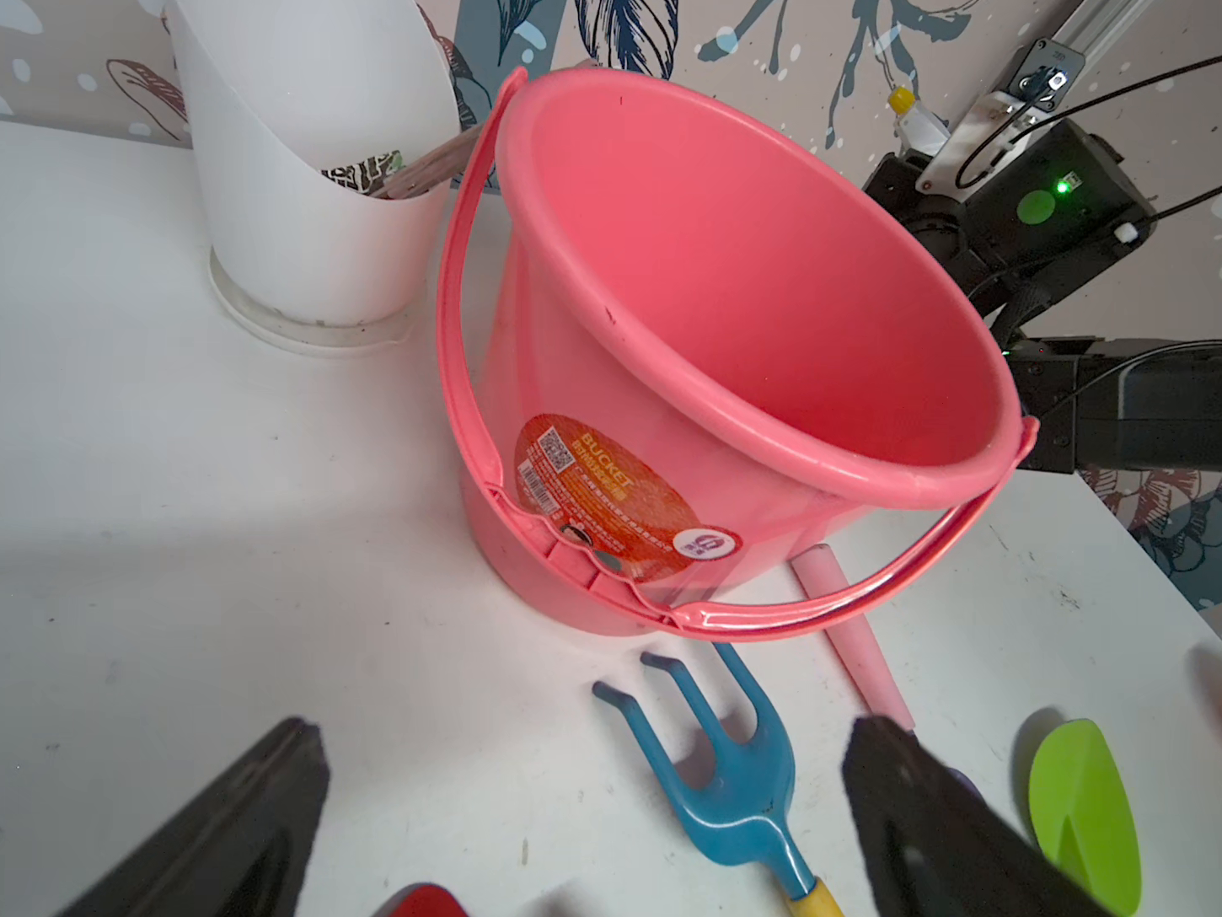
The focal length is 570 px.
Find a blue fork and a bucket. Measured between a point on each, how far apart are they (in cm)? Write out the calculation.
Blue fork: pixel (730, 814), depth: about 24.0 cm
Bucket: pixel (713, 406), depth: about 14.2 cm
Gap in the image plane: about 16.2 cm
Depth gap = 24.0 - 14.2 = 9.8 cm
Straight-line distance = sqrt(gap in the image plane^2 + depth gap^2) = sqrt(16.2^2 + 9.8^2) = 18.9 cm
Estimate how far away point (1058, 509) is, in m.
0.547
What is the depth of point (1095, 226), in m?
0.279
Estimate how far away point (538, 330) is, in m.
0.183
